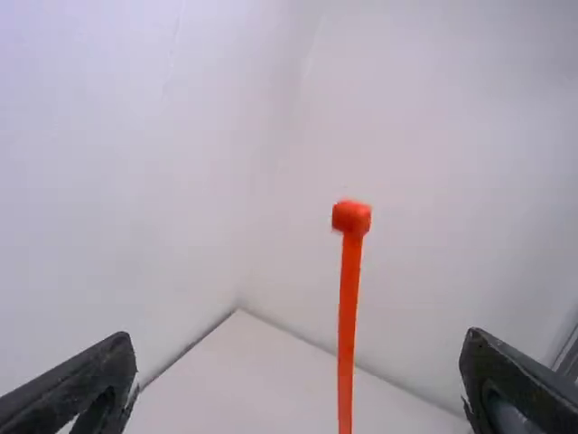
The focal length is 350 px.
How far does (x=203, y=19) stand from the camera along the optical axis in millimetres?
511

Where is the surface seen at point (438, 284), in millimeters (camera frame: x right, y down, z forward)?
(341, 154, 847)

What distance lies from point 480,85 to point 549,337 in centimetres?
57.8

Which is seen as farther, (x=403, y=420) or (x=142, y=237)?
(x=403, y=420)

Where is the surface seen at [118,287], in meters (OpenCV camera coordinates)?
(-0.276, 0.105, 0.544)

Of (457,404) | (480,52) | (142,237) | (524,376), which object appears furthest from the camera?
(457,404)

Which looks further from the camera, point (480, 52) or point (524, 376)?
point (480, 52)

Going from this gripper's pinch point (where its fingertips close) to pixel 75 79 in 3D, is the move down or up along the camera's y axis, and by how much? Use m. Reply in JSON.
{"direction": "up", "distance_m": 0.185}

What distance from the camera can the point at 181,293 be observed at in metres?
0.724

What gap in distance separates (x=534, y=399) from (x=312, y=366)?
91.1 centimetres

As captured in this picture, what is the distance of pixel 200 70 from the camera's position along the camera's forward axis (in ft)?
1.780

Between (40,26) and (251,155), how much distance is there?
0.484m

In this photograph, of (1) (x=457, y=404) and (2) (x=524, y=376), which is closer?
(2) (x=524, y=376)

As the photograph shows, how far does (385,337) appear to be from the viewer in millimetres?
918

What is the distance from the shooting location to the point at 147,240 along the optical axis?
57.0 cm

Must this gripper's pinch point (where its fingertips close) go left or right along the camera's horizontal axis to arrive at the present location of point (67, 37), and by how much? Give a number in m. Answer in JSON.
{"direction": "left", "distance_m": 0.231}

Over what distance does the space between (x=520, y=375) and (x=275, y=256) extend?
0.920 meters

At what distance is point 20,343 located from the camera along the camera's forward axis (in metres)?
0.414

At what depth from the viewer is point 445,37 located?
0.745 meters

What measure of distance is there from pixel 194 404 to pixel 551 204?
83.9cm

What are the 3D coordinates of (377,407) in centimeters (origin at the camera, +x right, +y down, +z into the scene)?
(19.4, 44.6, 83.6)

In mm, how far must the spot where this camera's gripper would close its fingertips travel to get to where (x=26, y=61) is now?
388

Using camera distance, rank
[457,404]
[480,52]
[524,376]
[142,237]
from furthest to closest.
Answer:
[457,404], [480,52], [142,237], [524,376]

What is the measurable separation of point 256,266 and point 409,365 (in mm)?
487

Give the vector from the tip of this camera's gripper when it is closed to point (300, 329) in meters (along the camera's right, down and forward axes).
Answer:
(0.009, 0.275, 0.907)

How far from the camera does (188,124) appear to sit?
0.561m

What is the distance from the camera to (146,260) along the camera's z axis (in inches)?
23.01
